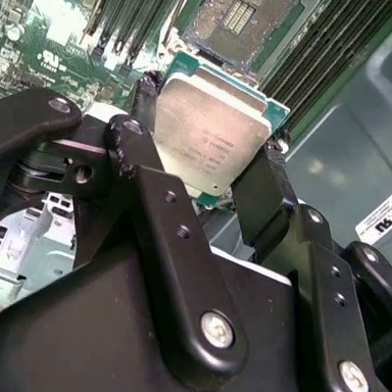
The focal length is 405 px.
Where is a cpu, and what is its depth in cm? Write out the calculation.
Pixel: (207, 131)
Endpoints: (155, 100), (255, 156)
Apparent span = sqrt((255 - 155)^2 + (156 - 100)^2) = 115 px
Real span ≈ 4.2 cm
Distance = focal length * real span / apparent span = 405 * 4.2 / 115 = 14.8 cm
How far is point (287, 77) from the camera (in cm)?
27.7
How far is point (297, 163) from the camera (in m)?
0.296
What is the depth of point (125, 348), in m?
0.061
